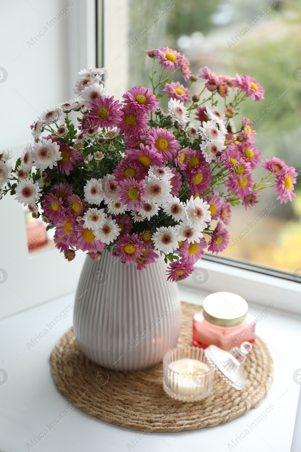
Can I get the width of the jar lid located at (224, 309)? 7.7 centimeters
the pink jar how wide 10.1 centimeters
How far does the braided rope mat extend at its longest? 33.0 centimeters
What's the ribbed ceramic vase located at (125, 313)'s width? 17.4 centimeters
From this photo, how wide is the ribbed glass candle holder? 8.1 centimeters
